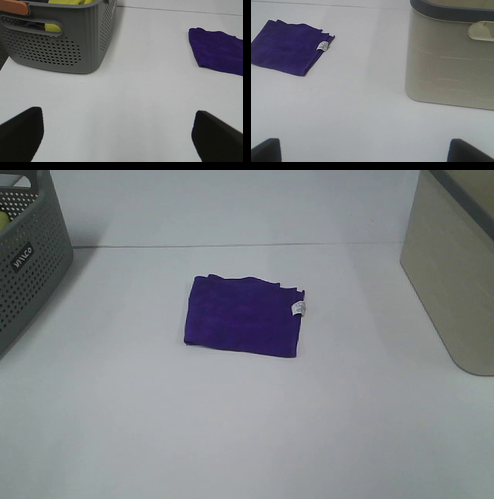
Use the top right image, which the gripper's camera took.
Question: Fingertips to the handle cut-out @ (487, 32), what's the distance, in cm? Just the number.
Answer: 28.8

